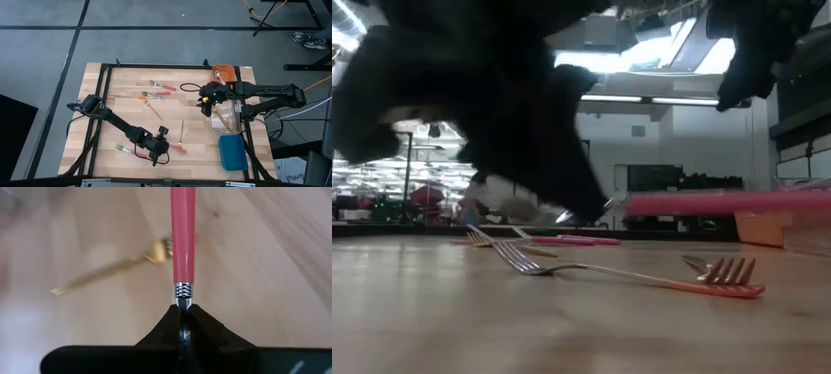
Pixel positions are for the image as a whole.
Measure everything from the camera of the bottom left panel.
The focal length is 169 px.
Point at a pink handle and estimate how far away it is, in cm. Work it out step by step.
Pixel: (183, 233)
Endpoints: (172, 234), (194, 234)
Size in pixels = 194 - 172 = 22 px
Actual size ≈ 1.4 cm
Distance = focal length * actual size / size in pixels = 169 * 1.4 / 22 = 10.8 cm
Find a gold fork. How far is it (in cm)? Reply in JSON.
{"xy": [112, 267], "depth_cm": 18.5}
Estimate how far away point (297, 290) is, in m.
0.120
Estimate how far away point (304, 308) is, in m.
0.116
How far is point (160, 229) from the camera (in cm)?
17.4
